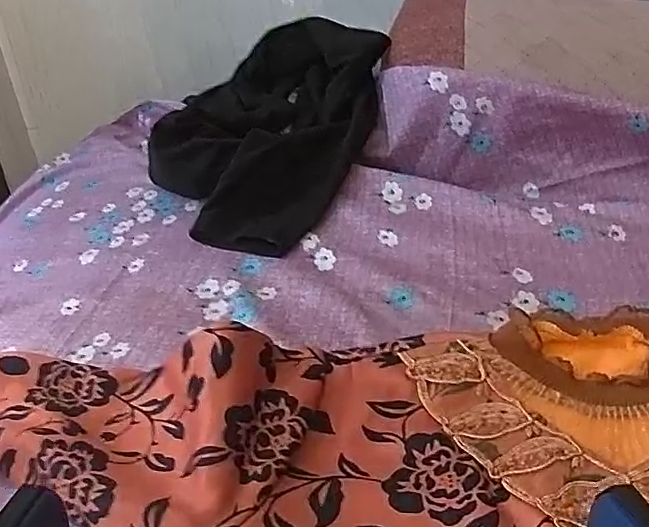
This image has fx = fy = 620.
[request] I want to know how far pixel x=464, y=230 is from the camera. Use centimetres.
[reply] 57.4
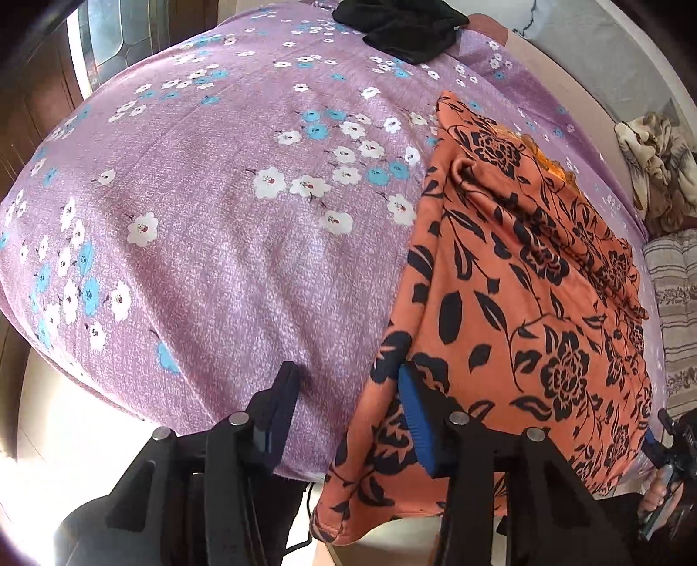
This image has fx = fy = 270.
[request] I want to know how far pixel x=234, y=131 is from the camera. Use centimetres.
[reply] 16.5
